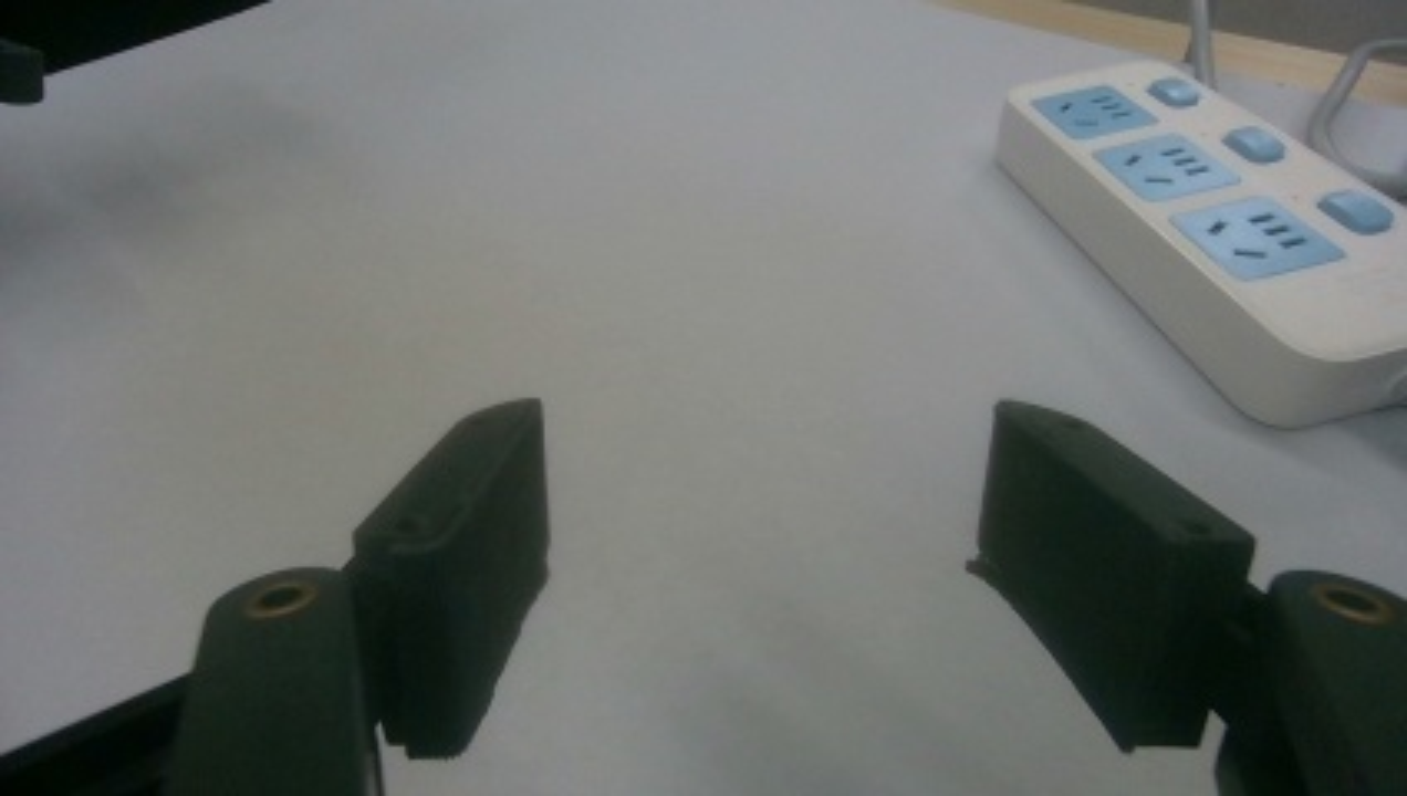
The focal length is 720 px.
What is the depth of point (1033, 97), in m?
0.283
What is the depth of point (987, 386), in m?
0.226
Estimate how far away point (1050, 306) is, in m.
0.247
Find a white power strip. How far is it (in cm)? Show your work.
Location: (1232, 230)
Edge pixels: (1142, 310), (1306, 151)
Size in the image = √((1306 - 1142)² + (310 - 151)²) = 228 px
Real size ≈ 7.5 cm
Distance = focal length · real size / size in the image = 720 · 7.5 / 228 = 23.7 cm
